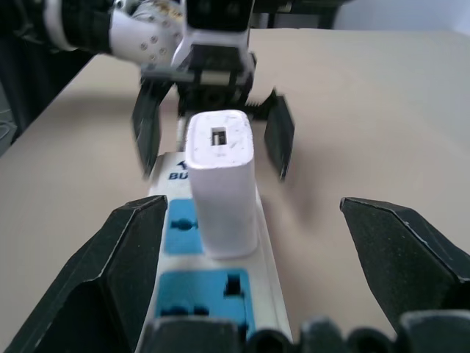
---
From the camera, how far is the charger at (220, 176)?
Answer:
3.9 inches.
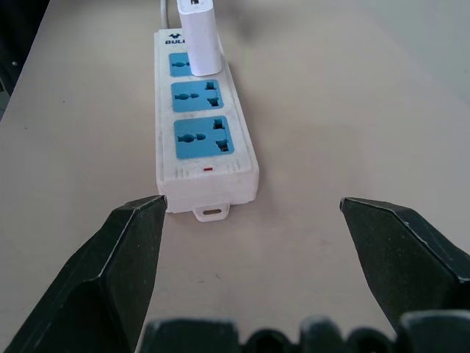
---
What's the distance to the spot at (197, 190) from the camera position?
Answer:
6.6 inches.
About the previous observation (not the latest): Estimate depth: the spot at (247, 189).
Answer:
4.1 inches.
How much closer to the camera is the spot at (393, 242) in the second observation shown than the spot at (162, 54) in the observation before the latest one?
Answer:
7.4 inches.
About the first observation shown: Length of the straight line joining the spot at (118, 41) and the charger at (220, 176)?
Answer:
8.9 inches.
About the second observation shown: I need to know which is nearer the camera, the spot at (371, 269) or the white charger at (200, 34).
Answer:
The spot at (371, 269).
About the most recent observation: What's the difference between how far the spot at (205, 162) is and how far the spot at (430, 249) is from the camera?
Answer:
4.1 inches.
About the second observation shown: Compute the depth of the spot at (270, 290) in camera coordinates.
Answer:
6.2 inches.
